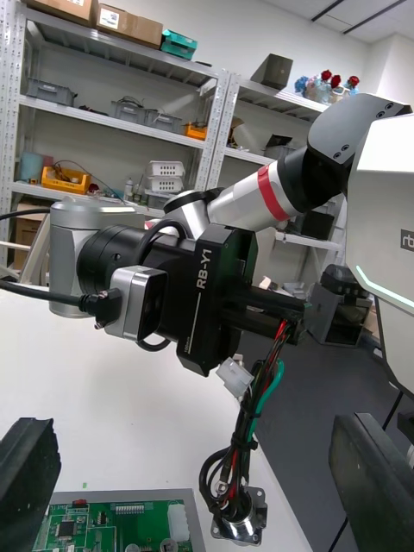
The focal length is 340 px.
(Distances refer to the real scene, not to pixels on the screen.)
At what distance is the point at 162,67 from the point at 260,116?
1.073 m

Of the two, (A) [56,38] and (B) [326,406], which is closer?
(B) [326,406]

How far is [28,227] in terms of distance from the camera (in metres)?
2.579

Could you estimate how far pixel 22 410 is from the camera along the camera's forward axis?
54.4 cm

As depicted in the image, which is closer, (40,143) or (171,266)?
(171,266)

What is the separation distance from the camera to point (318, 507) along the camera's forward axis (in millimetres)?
1542

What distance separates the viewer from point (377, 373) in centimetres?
297.9

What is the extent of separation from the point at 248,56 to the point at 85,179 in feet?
6.031

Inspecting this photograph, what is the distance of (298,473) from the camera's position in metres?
1.716

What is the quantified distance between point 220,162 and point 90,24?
1.363 meters

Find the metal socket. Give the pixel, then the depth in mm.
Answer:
(238,524), 222 mm

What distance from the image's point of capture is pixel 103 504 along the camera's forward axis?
0.262m

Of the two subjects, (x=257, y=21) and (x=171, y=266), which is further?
(x=257, y=21)

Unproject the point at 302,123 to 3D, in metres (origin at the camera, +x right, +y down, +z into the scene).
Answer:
(0.996, -1.533, 3.417)

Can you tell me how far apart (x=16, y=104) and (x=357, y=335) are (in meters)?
3.744

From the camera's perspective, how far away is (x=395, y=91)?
10.411 ft

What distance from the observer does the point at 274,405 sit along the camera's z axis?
2.223 metres

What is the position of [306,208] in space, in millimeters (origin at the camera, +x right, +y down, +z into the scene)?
(146, -95, 483)
